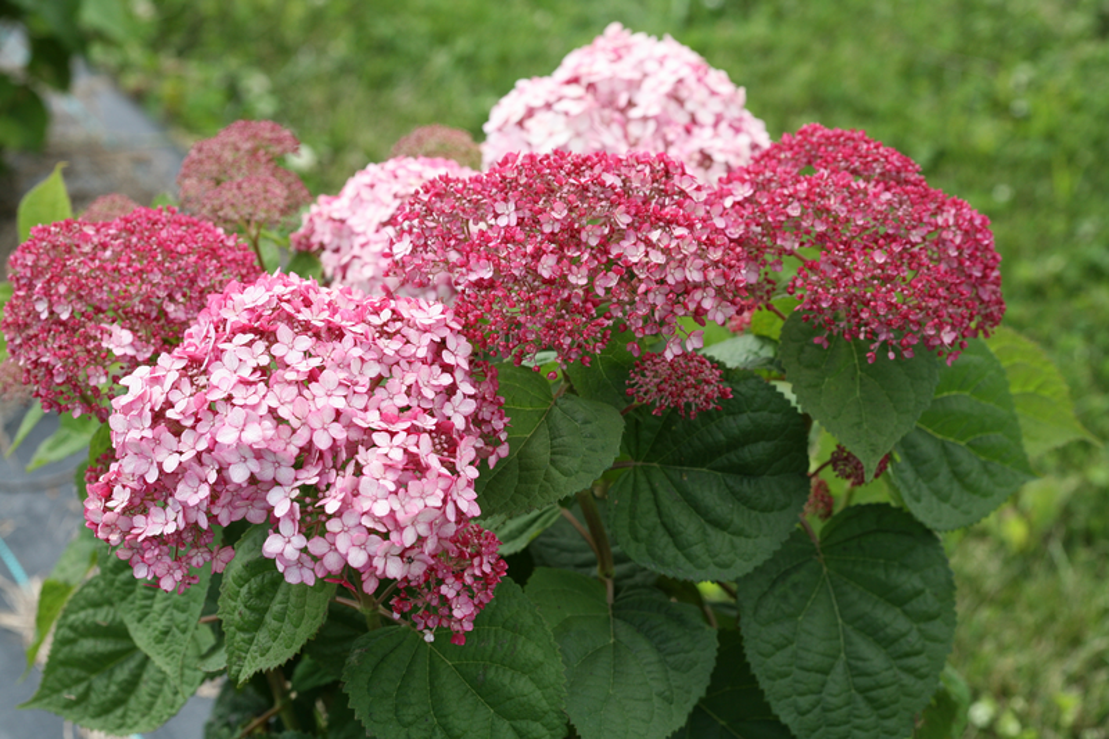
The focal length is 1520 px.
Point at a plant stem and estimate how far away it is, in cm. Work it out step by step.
Pixel: (599, 540)
Edge pixels: (585, 490), (612, 602)
Size in the image = sqrt((612 - 585)^2 + (602 - 490)^2) = 115 px
Real size: about 4.7 cm
Depth = focal length * real size / size in the image = 1520 * 4.7 / 115 = 62.1 cm
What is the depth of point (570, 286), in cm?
52.3
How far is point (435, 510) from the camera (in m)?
0.482
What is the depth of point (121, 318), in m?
0.551
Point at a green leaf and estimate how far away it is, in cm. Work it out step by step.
Pixel: (711, 485)
Edge pixels: (628, 555), (797, 413)
Size in the image = sqrt((797 - 628)^2 + (555 - 413)^2) = 221 px
Real size: about 8.5 cm
Depth = focal length * real size / size in the image = 1520 * 8.5 / 221 = 58.5 cm
